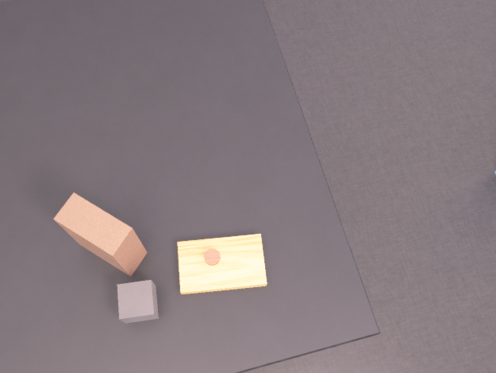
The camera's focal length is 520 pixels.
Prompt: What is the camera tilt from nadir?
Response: 21 deg

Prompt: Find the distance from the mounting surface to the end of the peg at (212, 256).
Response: 1 cm

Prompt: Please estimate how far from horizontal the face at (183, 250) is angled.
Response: 0 deg

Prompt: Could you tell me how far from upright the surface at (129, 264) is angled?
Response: 0 deg

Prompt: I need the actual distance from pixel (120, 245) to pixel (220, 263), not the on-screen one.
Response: 18 cm

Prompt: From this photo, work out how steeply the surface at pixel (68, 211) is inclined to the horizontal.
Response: 0 deg

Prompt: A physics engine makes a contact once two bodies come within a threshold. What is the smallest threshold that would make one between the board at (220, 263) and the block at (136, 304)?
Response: 4 cm

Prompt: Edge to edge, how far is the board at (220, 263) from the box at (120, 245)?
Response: 5 cm

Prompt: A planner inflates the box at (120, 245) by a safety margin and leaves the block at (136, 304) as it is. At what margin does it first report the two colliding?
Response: 2 cm

